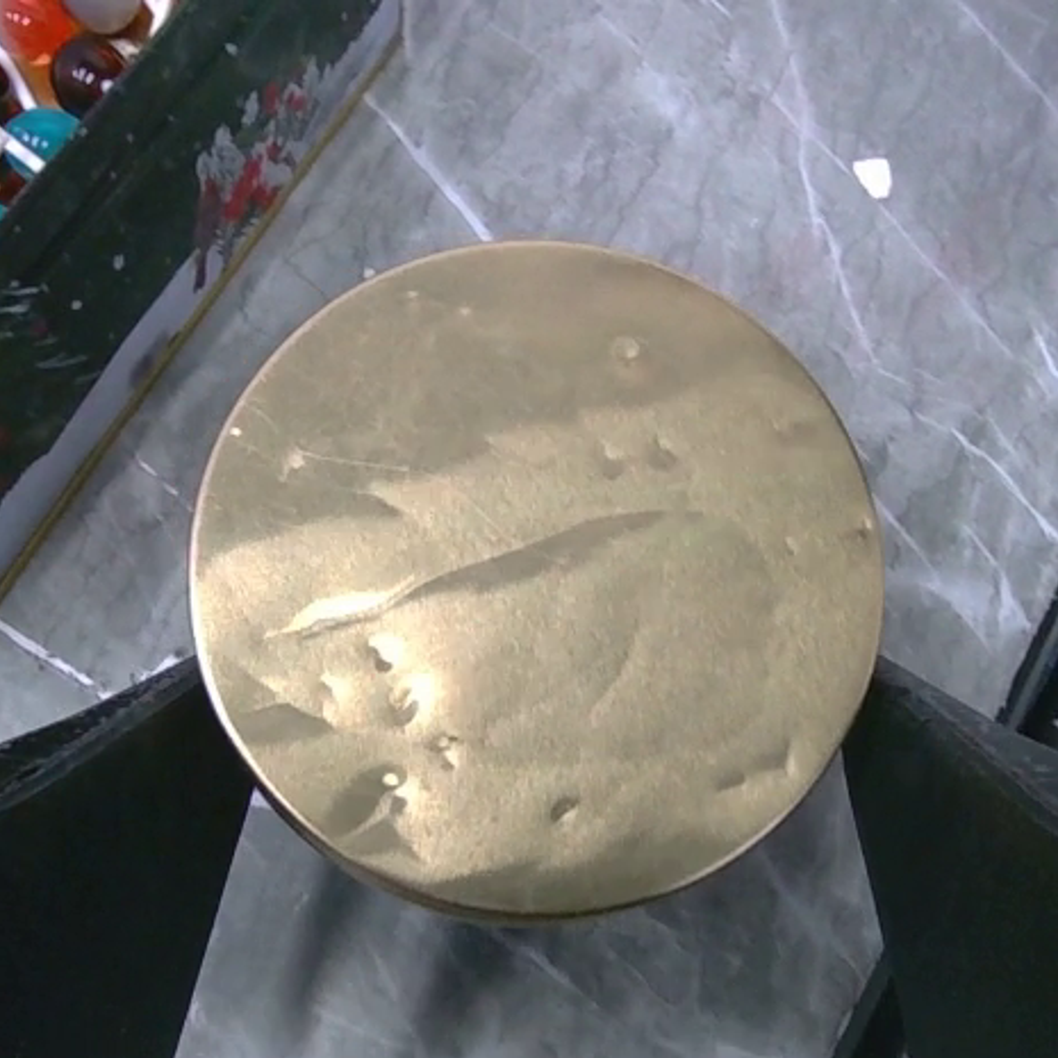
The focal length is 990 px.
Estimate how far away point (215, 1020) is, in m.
0.158
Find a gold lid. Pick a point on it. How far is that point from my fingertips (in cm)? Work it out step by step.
Where the fingertips would meet: pixel (551, 668), depth ≈ 14.9 cm
Gold lid: pixel (535, 544), depth ≈ 11.4 cm
Ahead = object depth - fingertip depth = 11.4 - 14.9 = -3.5 cm
Right of the fingertips ≈ 0.0 cm
Down from the fingertips ≈ -1.8 cm
Total distance = sqrt(ahead^2 + right^2 + down^2) = sqrt((-3.5)^2 + 0.0^2 + (-1.8)^2) = 3.9 cm
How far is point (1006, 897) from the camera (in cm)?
9.0
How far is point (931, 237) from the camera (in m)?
0.208
